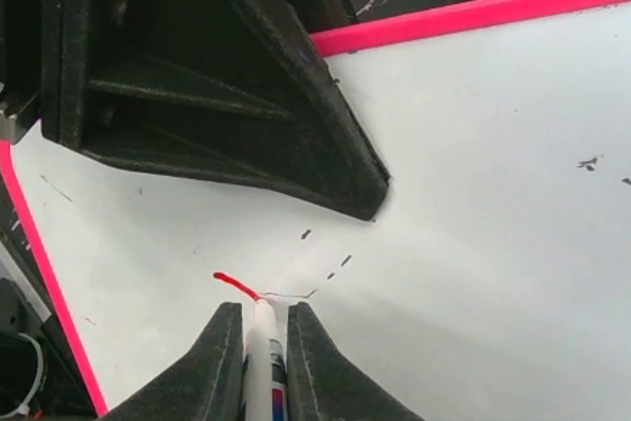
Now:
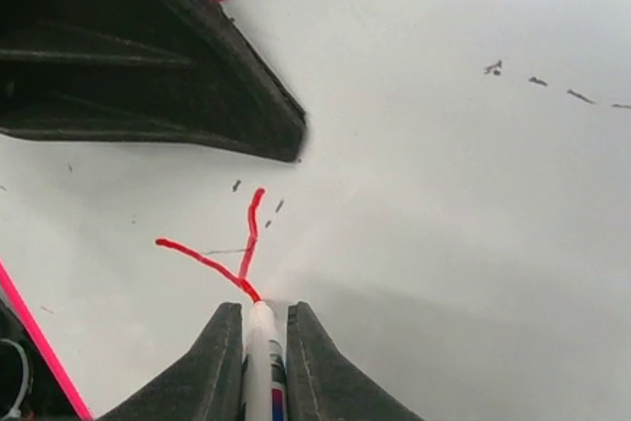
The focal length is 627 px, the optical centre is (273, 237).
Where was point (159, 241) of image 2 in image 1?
[217, 274]
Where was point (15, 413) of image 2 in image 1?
[23, 409]
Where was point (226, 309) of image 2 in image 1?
on the gripper
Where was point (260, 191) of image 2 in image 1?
[329, 242]
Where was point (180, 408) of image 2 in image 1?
on the gripper
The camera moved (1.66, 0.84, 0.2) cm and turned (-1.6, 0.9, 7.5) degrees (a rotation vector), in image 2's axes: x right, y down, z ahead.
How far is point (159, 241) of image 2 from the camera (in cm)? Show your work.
Match in image 1: (217, 274)
Lens distortion: small
With the camera's turn undone = (217, 274) rotated by (1.6, -0.9, -7.5) degrees = (211, 264)
Parallax in x = 211 - 159 = 52 px
Pixels from centre = 211 - 273 = -62 px
Depth = (focal length × move right - pixels from centre × move ahead) / parallax = (627 × 1.66 - (-62) × 0.2) / 52 = (1040.82 - (-12.4)) / 52 = 1053.22 / 52 = 20.3 cm
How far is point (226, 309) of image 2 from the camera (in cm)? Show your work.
Match in image 1: it moves with the camera, so can't triangulate
Depth ≈ 14.1 cm
